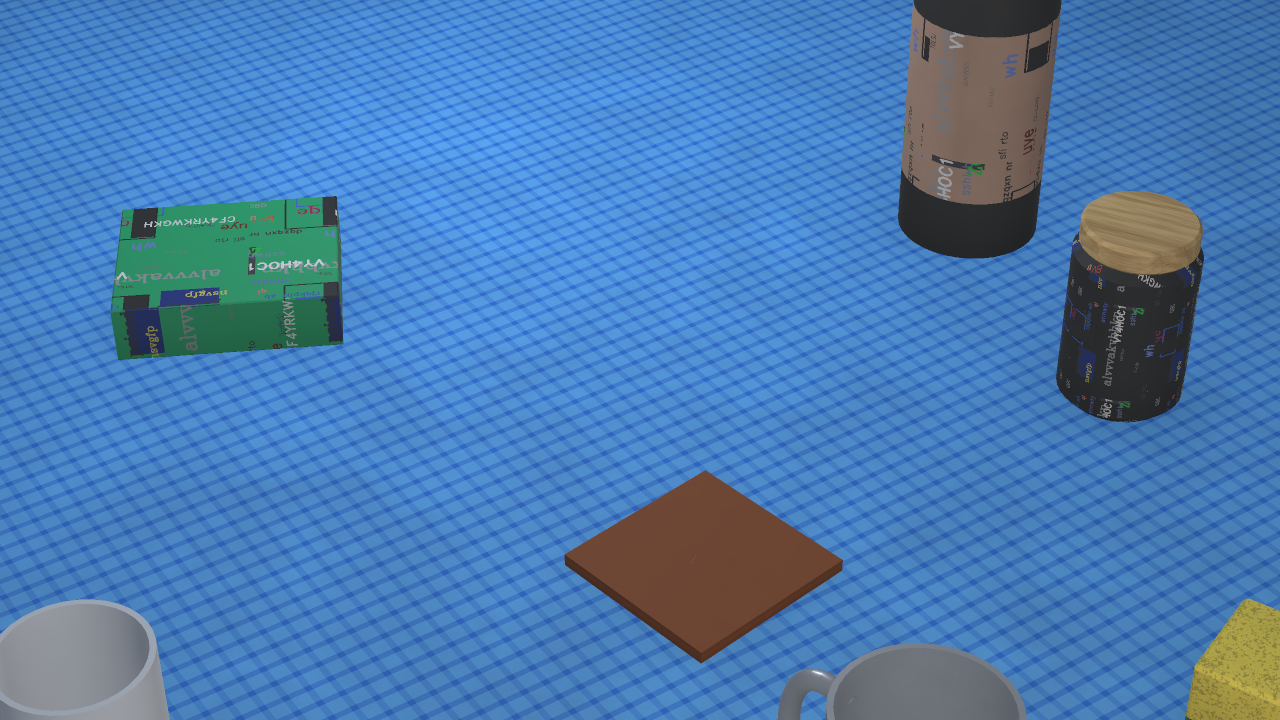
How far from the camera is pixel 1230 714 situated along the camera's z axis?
3.620ft

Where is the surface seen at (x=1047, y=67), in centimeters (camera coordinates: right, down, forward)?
(24.4, -17.5, 139.9)

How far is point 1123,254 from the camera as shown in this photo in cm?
125.6

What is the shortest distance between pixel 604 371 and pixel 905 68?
418mm

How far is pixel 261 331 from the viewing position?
4.508ft

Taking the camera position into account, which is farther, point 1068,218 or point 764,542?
point 1068,218

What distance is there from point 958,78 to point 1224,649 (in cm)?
42.2

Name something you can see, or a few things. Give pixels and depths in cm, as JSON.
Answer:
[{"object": "box", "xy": [228, 278], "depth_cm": 138.1}, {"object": "tile", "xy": [703, 565], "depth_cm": 121.3}]

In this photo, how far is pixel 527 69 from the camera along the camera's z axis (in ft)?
5.439

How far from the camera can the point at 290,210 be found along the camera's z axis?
4.728ft

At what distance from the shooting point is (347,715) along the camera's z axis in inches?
44.71

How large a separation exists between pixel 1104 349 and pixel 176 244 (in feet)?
1.817

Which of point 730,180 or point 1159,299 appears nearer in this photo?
point 1159,299

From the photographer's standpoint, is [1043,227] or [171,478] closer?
[171,478]

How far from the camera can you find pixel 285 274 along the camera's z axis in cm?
138.4

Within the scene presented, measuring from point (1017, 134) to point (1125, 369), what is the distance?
0.188 m

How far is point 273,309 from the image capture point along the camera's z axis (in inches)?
53.77

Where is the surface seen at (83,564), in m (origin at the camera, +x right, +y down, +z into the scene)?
(-0.292, 0.107, 1.227)
